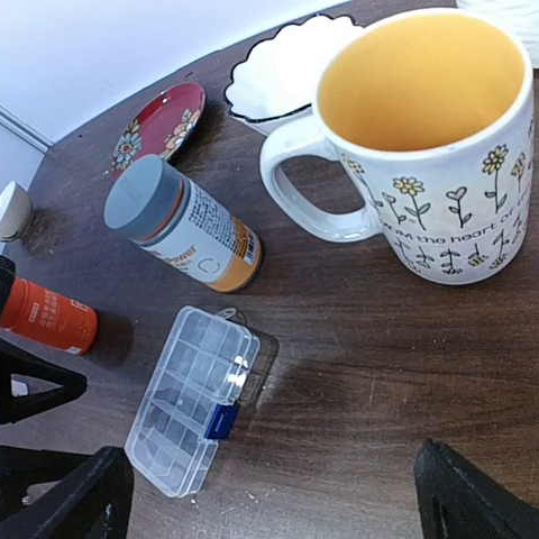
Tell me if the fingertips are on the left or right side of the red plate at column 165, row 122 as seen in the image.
right
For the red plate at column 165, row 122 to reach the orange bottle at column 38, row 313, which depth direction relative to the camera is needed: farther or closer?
closer
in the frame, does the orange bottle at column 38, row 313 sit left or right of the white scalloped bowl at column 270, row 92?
left
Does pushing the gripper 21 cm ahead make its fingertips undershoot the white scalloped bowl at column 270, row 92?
Yes
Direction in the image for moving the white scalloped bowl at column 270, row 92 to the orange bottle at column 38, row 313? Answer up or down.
down
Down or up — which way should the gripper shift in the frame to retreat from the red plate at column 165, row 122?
down
